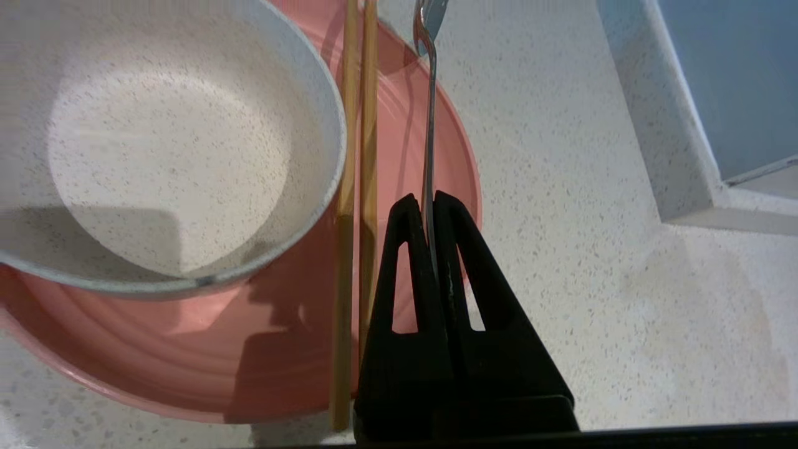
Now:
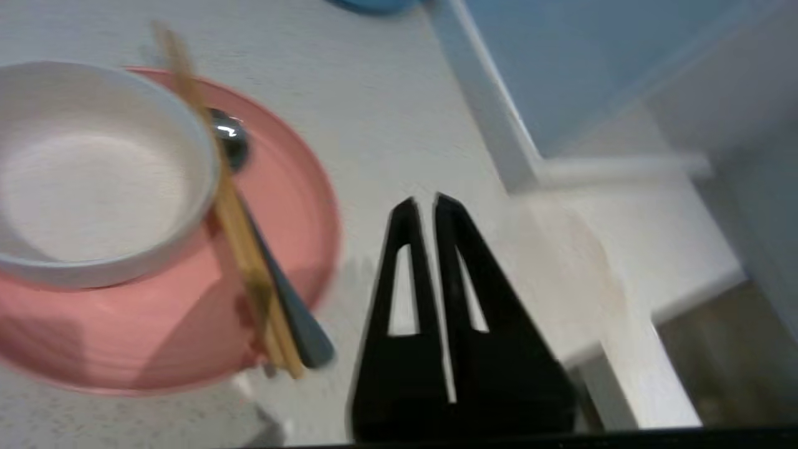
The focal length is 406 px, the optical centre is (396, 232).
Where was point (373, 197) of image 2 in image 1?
[510, 196]
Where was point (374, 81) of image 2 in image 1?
[525, 53]
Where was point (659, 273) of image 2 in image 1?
out of view
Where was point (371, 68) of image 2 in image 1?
[522, 37]
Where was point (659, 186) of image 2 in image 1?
out of view
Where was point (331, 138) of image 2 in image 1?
[471, 114]
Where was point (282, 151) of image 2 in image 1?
[420, 119]
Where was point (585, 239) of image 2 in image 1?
[742, 292]
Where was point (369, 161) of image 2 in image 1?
[510, 149]
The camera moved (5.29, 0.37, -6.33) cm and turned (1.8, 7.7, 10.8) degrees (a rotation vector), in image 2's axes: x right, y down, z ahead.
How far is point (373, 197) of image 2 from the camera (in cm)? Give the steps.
In image 1: (510, 196)
Lens distortion: small
Without the rotation = (510, 196) rotated by (-1.8, -7.7, -10.8) degrees = (446, 194)
Parallax in x = 446 - 373 = 73 px
Pixels from centre = 446 - 396 = 50 px
Depth = (focal length * move right - pixels from centre * move ahead) / parallax = (406 * 5.29 - 50 * (-6.33)) / 73 = (2147.74 - (-316.5)) / 73 = 2464.24 / 73 = 33.8 cm
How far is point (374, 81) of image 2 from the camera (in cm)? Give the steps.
In image 1: (525, 53)
Lens distortion: small
Without the rotation = (525, 53) rotated by (-1.8, -7.7, -10.8) degrees = (433, 58)
Parallax in x = 433 - 374 = 59 px
Pixels from centre = 433 - 396 = 37 px
Depth = (focal length * move right - pixels from centre * move ahead) / parallax = (406 * 5.29 - 37 * (-6.33)) / 59 = (2147.74 - (-234.21)) / 59 = 2381.95 / 59 = 40.4 cm
